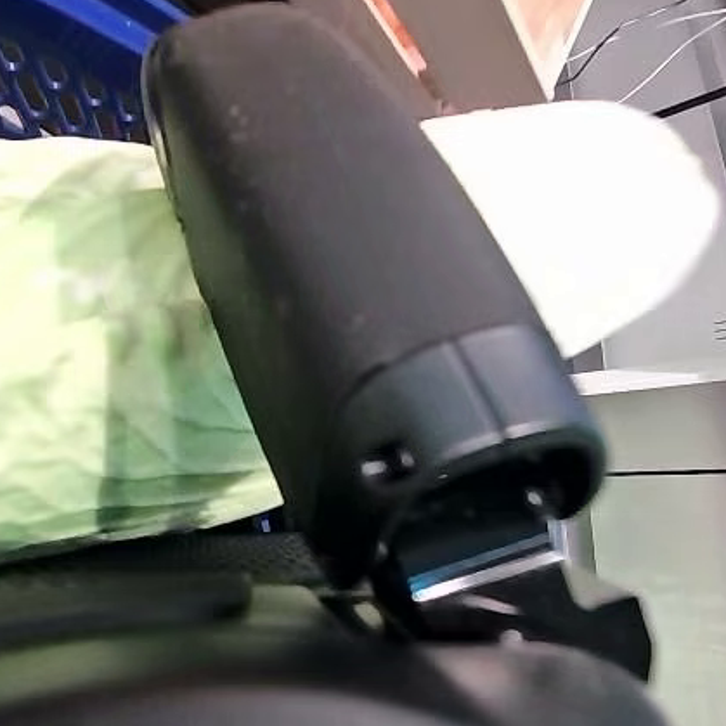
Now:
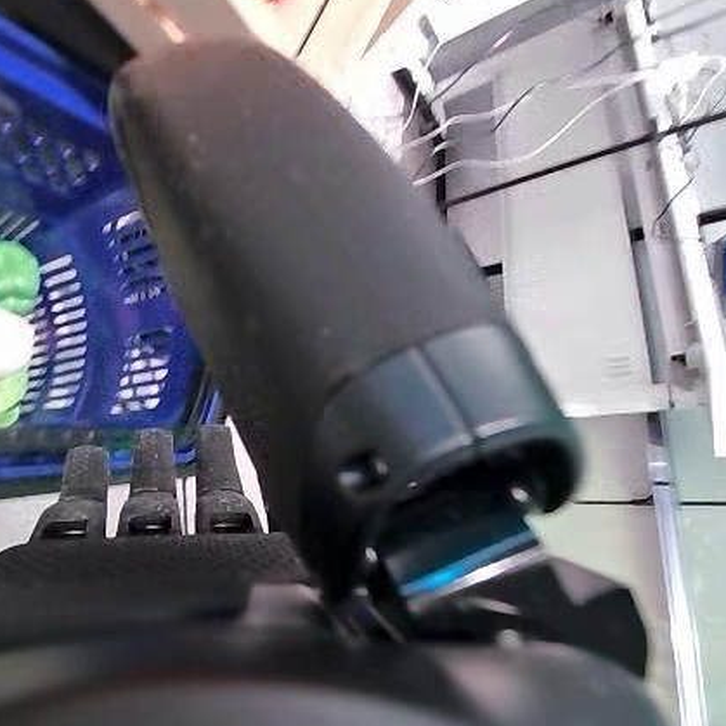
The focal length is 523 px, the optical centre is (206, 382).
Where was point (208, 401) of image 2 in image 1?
hidden
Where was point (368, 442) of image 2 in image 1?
on the gripper
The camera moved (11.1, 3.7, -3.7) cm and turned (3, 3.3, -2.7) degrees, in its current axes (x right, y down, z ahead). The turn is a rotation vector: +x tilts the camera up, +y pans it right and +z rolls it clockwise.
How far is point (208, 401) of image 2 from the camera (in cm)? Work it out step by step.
In image 1: hidden, so can't triangulate
Depth ~ 44.9 cm
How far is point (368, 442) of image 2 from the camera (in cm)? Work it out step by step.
In image 1: it moves with the camera, so can't triangulate
Depth ~ 5.7 cm
